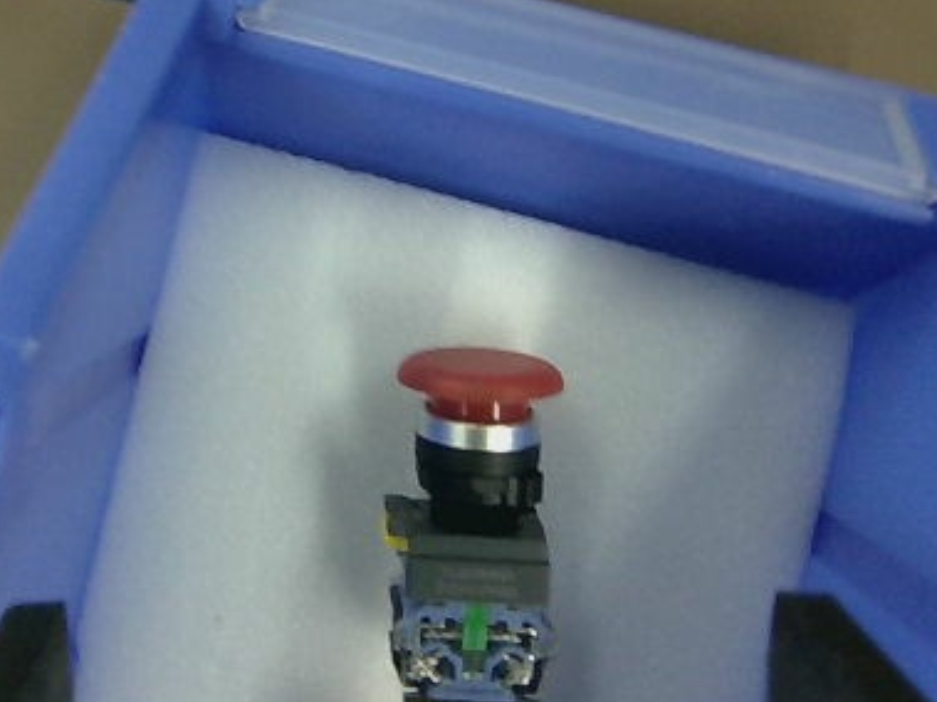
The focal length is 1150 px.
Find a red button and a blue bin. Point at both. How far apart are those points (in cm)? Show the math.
Red button: pixel (468, 384), depth ≈ 24.9 cm
Blue bin: pixel (881, 198), depth ≈ 24.8 cm
Offset in the image plane ≈ 9.8 cm
Depth offset = 24.9 − 24.8 = 0.1 cm
Straight-line distance = √(offset in the image plane² + depth offset²) = √(9.8² + 0.1²) = 9.8 cm
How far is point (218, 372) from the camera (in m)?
0.289
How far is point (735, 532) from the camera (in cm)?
28.6
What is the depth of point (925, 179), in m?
0.248
